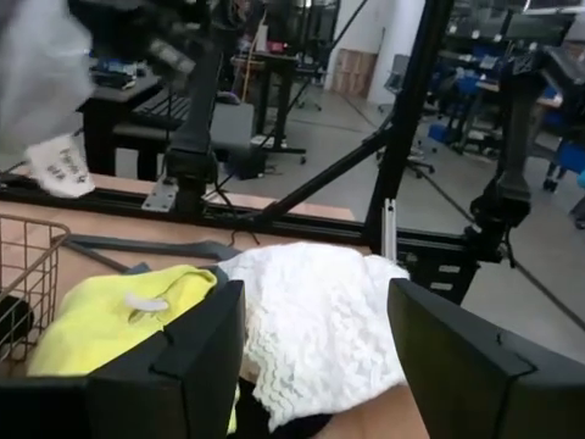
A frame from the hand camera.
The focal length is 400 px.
depth to pixel (x=251, y=334) = 445 mm.
depth to pixel (x=425, y=294) = 94 mm.
depth to pixel (x=244, y=185) = 3348 mm.
